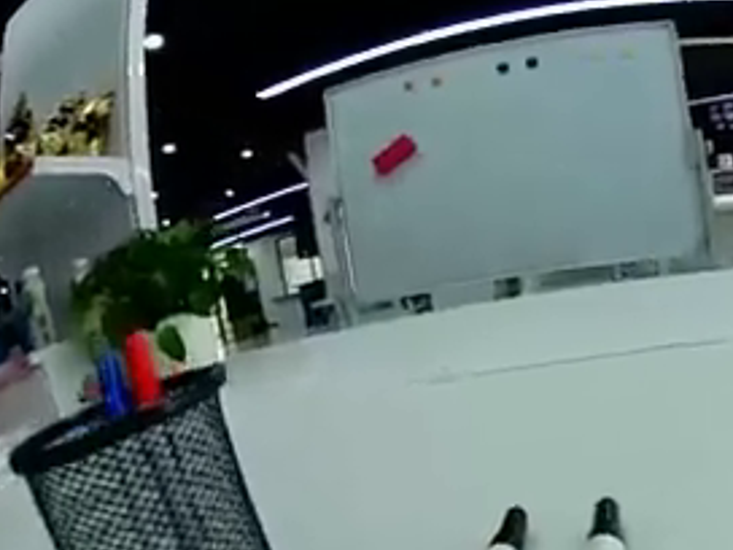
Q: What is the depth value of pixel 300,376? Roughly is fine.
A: 0.77 metres.
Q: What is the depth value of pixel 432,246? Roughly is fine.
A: 1.40 metres.
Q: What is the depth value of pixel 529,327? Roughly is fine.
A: 0.68 metres.
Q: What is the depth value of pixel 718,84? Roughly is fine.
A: 5.06 metres.
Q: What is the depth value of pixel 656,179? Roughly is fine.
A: 1.17 metres.
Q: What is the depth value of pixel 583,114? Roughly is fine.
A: 1.23 metres.
